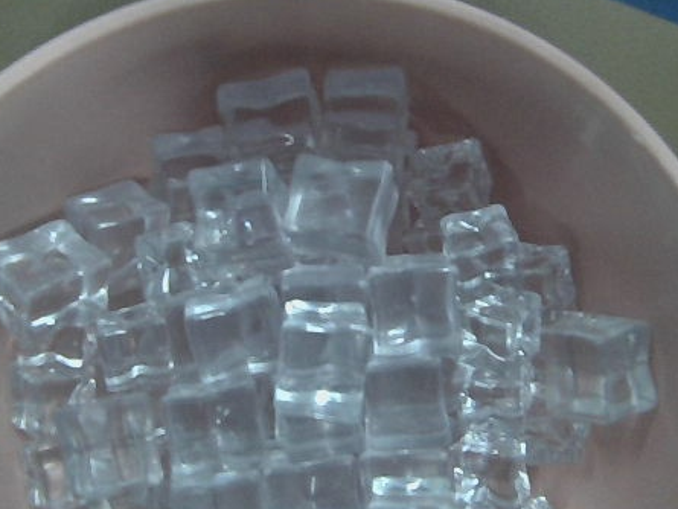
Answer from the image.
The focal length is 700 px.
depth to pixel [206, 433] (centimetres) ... 18
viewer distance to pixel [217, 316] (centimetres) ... 18
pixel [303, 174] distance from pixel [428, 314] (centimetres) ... 5
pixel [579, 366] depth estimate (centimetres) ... 19
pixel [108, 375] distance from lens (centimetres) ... 19
